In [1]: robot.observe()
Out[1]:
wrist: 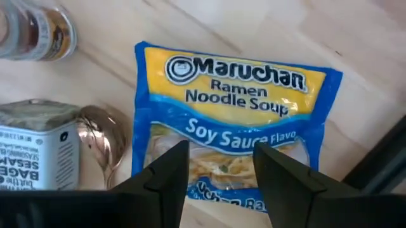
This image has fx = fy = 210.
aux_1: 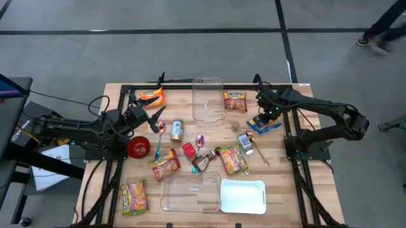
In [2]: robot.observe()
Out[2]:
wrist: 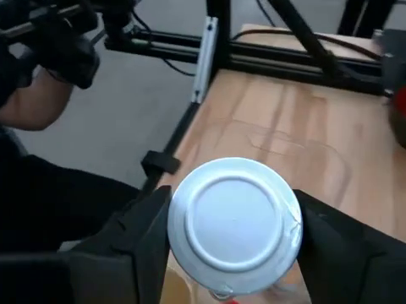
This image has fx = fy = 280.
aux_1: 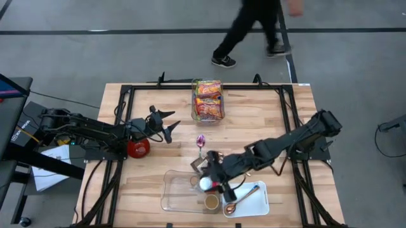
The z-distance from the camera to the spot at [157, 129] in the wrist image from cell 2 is one hundred fifty-five centimetres.
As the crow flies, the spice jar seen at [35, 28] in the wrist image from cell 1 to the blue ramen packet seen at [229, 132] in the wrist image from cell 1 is fourteen centimetres.
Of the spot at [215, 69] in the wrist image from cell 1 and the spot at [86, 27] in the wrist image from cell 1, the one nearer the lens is the spot at [215, 69] in the wrist image from cell 1.
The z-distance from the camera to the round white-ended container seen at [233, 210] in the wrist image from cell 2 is nine centimetres.
